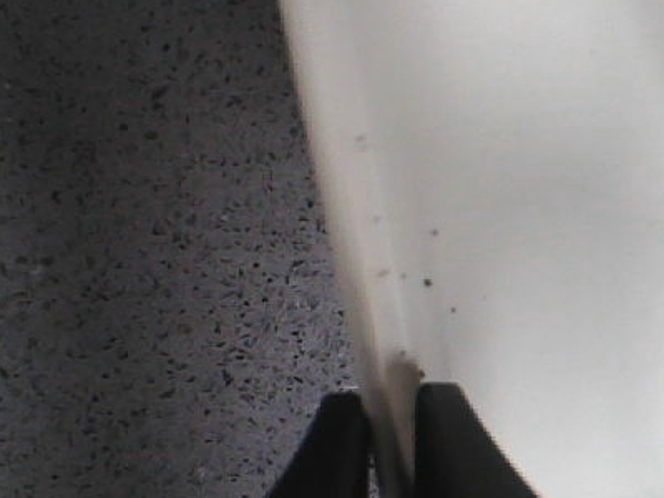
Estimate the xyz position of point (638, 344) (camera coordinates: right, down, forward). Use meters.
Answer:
(0.050, 0.016, 0.131)

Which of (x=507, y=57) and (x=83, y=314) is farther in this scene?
(x=83, y=314)

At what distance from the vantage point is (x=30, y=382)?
23.0 cm

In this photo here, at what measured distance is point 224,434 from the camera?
23.2 centimetres

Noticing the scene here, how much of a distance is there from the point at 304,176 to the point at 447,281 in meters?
0.107

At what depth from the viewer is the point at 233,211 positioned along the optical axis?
0.755ft

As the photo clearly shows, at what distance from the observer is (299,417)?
0.232 meters

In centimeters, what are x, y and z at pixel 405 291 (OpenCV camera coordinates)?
(1.2, 0.7, 13.2)

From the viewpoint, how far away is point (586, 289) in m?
0.131

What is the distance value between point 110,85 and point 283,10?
5.4 cm

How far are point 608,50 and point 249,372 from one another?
13.8cm

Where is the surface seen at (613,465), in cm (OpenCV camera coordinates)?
(4.6, 3.6, 13.3)

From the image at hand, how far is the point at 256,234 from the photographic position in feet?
0.756

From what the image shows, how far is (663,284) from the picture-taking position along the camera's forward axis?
13.3 cm

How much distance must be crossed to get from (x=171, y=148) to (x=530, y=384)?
0.133 m

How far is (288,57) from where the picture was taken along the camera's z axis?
9.00 inches

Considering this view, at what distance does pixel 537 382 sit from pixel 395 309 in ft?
0.085

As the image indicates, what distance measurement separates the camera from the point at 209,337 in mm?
231

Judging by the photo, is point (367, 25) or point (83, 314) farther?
point (83, 314)

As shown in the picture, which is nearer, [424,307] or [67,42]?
[424,307]

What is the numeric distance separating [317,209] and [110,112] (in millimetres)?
62
